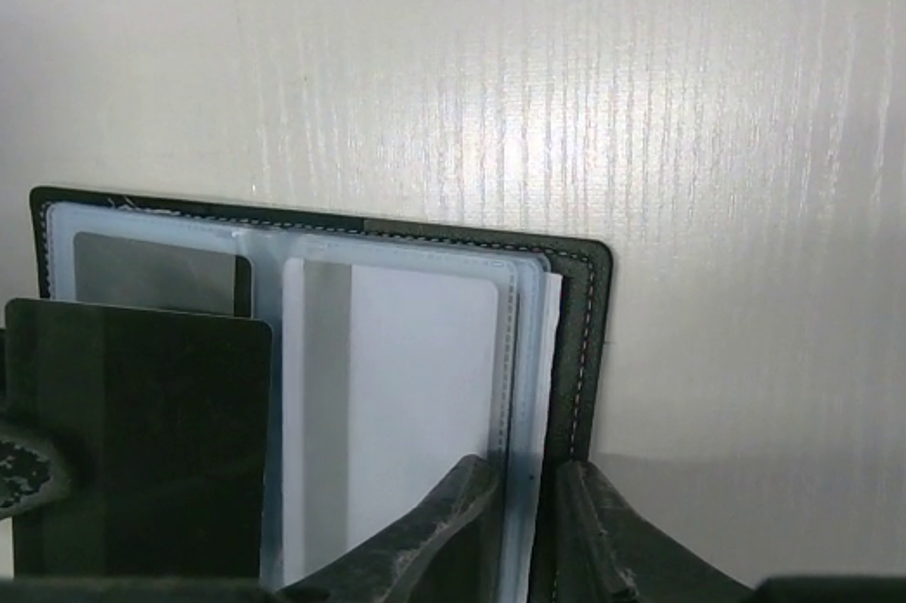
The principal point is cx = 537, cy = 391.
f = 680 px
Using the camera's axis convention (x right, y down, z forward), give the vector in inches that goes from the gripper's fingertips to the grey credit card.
(-4.1, -1.9, 0.8)
